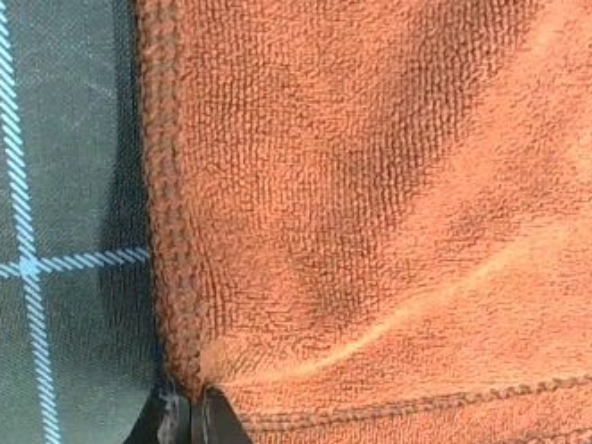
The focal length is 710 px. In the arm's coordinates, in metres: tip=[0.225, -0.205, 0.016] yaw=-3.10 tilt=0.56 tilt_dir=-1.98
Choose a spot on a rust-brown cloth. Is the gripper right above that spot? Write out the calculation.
Rust-brown cloth: at (460, 126)
Where the gripper would land: (182, 392)
Error right in the image ≈ 0.055 m
Error up in the image ≈ 0.056 m
Image right, in the arm's axes = (cos(yaw), sin(yaw)) = (cos(-3.10), sin(-3.10)) = (-0.999, -0.042)
Image up, in the arm's axes = (-sin(yaw), cos(yaw)) = (0.042, -0.999)
Move = error right × image right + error up × image up = 0.055 × (-0.999, -0.042) + 0.056 × (0.042, -0.999) = (-0.053, -0.058) m
New position = tip + move = (0.225, -0.205) + (-0.053, -0.058) = (0.172, -0.263) m
Length of the move = √((-0.053)² + (-0.058)²) = 0.079 m
Lined up (within 0.02 m)? 0.079 ≥ 0.02, so no
